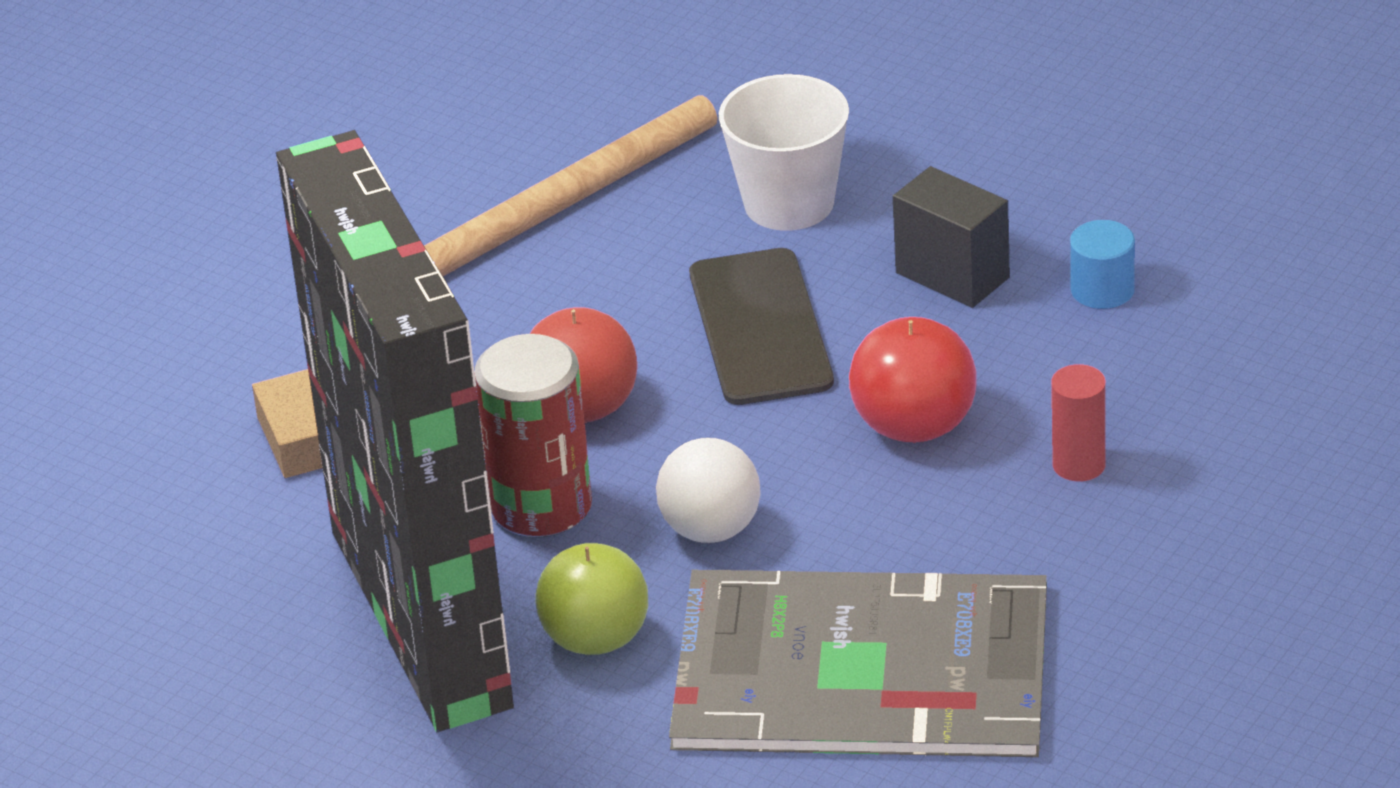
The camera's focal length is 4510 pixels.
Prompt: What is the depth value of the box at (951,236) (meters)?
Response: 3.04

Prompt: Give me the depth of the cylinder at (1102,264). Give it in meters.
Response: 3.03

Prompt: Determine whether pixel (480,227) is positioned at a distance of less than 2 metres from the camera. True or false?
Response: false

